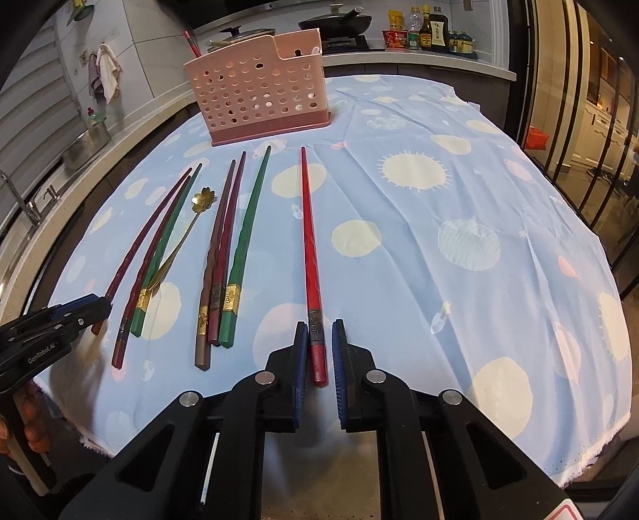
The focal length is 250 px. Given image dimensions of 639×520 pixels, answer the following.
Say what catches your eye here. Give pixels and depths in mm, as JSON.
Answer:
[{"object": "bright red chopstick", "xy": [309, 248], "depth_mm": 162}, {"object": "blue patterned cloth", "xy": [439, 180], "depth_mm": 193}, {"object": "gold flower spoon", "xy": [191, 223], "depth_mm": 206}, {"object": "pink perforated utensil holder", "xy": [260, 92], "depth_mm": 254}]

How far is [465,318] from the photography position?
4.64 inches

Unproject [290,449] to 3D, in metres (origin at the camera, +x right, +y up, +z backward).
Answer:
(-0.014, -0.083, -0.092)

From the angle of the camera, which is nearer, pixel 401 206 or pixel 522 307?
pixel 522 307

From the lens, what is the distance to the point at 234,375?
11.9cm

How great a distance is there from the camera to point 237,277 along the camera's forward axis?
0.504ft

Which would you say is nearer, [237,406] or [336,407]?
[237,406]

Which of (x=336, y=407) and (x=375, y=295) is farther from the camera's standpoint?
(x=375, y=295)

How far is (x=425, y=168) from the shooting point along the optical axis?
20.5 centimetres

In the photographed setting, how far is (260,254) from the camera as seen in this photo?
6.61 inches

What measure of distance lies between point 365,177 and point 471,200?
0.310 ft

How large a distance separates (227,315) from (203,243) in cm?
8.0

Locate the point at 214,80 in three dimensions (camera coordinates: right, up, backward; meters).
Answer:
(-0.141, 0.250, -0.235)

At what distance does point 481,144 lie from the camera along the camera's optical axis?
23.1cm

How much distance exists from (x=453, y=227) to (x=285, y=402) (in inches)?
6.08

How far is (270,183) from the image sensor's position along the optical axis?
0.725 ft

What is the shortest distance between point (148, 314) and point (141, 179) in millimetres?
307

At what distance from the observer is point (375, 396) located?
2.84 inches
